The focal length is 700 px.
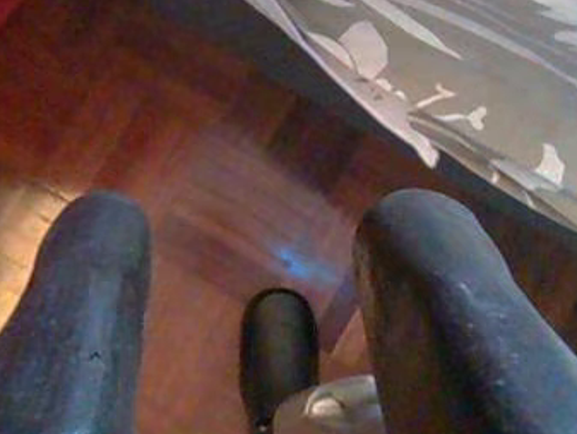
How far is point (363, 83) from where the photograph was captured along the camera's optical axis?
396 millimetres

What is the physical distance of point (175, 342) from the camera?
624 mm

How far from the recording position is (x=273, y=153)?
2.082 ft

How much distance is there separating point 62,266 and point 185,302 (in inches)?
22.04

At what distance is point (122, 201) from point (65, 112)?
0.555 metres

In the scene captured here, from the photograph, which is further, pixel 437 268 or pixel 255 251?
pixel 255 251

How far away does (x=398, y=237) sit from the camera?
3.55 inches

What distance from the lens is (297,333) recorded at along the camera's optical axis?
0.611m

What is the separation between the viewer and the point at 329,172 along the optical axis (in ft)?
2.099

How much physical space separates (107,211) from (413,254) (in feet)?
0.131

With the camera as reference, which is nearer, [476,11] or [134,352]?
[134,352]

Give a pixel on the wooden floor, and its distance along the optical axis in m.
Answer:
[79, 163], 0.614 m

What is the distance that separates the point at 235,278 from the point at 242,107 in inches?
6.21

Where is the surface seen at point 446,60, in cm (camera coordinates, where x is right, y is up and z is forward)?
(7.9, 8.0, 35.9)

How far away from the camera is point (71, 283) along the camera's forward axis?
7.2 centimetres

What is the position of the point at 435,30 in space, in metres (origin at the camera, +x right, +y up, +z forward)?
(0.069, 0.089, 0.336)

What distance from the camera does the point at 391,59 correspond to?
37.7 cm
